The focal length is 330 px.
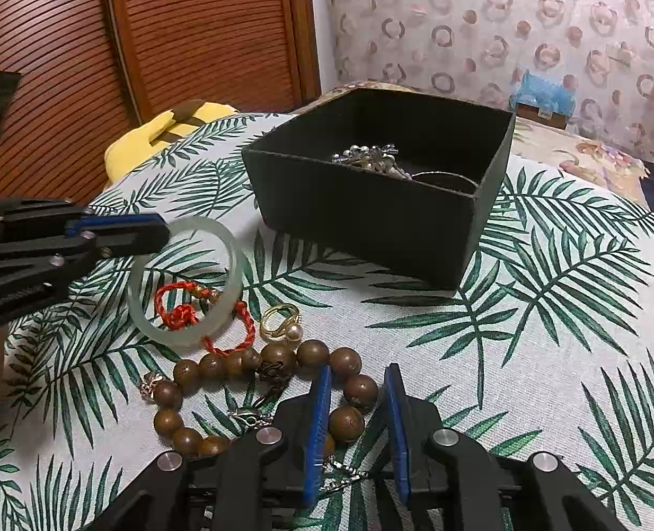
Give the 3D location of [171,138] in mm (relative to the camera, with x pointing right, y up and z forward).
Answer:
(-343, 281, 622)

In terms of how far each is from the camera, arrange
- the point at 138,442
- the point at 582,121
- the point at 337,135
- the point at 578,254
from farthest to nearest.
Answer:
the point at 582,121 → the point at 337,135 → the point at 578,254 → the point at 138,442

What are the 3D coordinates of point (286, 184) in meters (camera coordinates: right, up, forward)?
(-0.021, 0.043, 0.168)

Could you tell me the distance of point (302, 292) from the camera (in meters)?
0.166

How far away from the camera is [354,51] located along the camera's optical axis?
1.875 metres

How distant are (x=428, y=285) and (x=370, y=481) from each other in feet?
0.320

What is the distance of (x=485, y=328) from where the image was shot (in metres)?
0.134

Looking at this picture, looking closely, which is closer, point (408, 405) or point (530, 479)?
point (530, 479)

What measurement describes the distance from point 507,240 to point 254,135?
0.286 m

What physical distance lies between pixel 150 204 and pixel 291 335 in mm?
217

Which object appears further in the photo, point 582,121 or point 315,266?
point 582,121

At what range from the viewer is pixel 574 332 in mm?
123

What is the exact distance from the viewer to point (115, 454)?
0.112 metres

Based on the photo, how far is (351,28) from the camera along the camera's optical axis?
1.757 meters

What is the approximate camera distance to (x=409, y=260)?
0.155m

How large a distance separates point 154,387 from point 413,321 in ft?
0.415

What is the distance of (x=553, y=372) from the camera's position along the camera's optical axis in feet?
0.366

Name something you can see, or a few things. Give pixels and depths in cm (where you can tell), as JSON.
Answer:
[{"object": "wooden bead bracelet", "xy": [265, 361]}, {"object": "black box", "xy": [377, 212], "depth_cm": 14.6}]
